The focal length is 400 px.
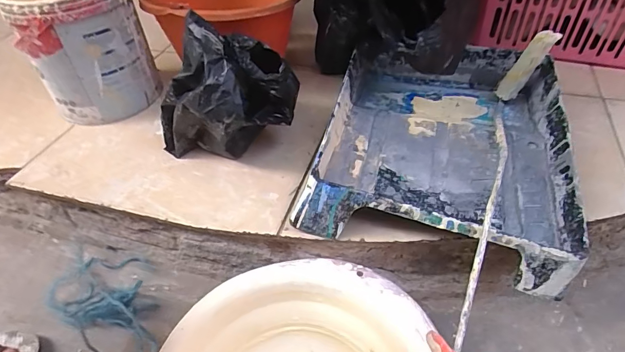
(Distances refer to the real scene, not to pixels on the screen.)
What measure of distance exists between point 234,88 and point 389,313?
30.4 centimetres

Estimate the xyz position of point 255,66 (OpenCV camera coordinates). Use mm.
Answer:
(-71, -137, 499)

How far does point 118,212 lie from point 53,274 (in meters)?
0.191

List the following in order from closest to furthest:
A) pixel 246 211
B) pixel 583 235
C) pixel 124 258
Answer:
pixel 583 235
pixel 246 211
pixel 124 258

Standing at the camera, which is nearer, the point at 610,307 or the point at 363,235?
the point at 363,235

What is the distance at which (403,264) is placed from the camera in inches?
19.79

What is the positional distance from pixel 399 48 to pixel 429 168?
0.518 feet

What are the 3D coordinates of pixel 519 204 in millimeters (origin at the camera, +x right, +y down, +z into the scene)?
(246, 33, 471)

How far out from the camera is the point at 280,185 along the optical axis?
1.736ft

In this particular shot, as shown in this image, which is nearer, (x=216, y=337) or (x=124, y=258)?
(x=216, y=337)

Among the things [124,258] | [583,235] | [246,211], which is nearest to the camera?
[583,235]

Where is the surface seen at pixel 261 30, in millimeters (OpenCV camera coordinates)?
(-78, -220, 607)

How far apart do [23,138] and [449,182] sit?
0.648 m

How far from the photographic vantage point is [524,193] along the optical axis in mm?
482

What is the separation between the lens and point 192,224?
1.584 ft

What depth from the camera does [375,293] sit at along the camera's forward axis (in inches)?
17.45

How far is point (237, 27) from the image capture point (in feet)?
1.949

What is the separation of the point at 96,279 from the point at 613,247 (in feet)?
2.344

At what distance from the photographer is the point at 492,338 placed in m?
0.504

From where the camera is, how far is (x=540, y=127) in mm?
565

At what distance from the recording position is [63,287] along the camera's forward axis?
1.885 feet

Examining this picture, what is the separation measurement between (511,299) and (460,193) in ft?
0.611

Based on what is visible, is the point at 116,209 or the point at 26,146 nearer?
the point at 116,209
